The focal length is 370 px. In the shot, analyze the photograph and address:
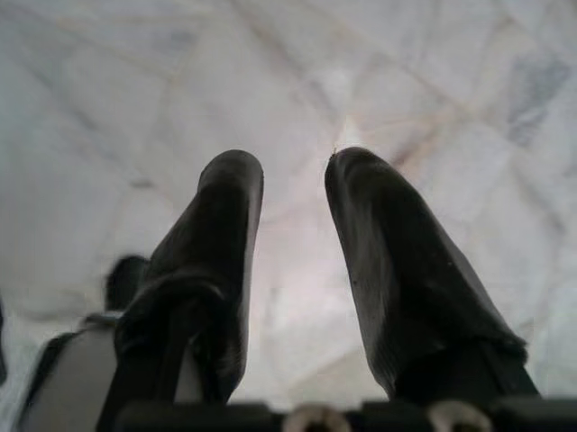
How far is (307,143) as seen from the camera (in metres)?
0.673

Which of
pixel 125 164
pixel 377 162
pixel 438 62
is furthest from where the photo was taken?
pixel 438 62

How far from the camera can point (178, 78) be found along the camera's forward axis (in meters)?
0.600

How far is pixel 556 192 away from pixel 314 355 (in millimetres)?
688

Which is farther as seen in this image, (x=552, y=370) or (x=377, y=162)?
(x=552, y=370)

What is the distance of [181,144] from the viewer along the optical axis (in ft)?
2.003

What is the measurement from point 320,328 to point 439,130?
0.481 meters

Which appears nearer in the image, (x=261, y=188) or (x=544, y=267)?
(x=261, y=188)

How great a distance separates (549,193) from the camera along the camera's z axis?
2.807ft

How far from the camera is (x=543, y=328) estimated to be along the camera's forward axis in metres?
0.887

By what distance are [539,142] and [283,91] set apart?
2.039 feet

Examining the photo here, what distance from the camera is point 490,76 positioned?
801 mm

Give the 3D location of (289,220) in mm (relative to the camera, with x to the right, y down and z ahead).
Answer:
(7, 21, 666)

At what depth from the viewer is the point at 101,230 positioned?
58.5cm

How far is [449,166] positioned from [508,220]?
200 millimetres

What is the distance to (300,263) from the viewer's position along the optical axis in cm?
67.3

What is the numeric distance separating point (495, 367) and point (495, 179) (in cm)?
87.8

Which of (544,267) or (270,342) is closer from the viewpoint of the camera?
(270,342)

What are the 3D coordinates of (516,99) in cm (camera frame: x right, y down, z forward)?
(51.8, -24.4, 81.6)

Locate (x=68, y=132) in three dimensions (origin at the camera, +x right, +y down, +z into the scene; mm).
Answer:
(-335, -117, 566)

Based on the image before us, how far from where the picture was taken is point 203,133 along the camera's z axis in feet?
2.029

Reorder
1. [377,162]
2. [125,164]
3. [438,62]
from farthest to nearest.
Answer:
[438,62] > [125,164] > [377,162]

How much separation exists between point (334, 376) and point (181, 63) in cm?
64.1
